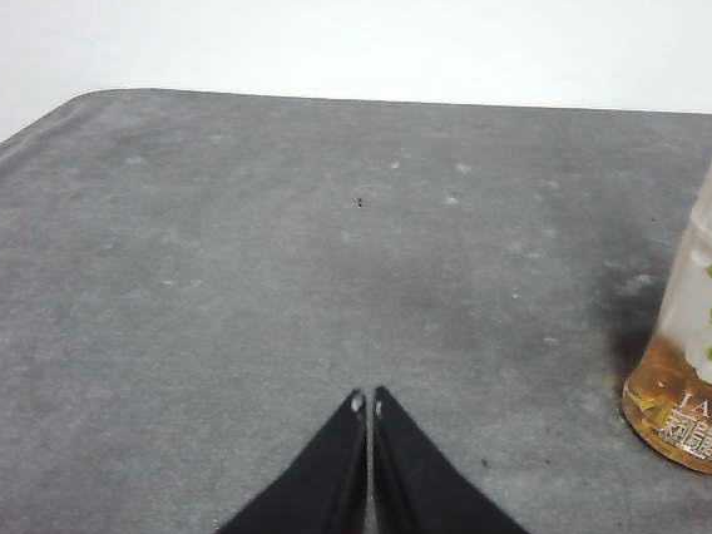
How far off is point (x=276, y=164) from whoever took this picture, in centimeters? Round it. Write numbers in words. fifty-four centimetres
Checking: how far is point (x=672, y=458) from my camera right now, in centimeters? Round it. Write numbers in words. twenty-five centimetres
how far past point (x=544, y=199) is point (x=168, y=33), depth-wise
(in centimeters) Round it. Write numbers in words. twenty centimetres
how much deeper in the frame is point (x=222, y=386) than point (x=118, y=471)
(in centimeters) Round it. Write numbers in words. four centimetres
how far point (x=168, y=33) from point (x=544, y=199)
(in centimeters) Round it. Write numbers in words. forty-eight centimetres
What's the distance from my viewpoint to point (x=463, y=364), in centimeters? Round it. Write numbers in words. thirty-one centimetres
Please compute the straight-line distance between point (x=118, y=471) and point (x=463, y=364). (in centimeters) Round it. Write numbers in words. eighteen centimetres
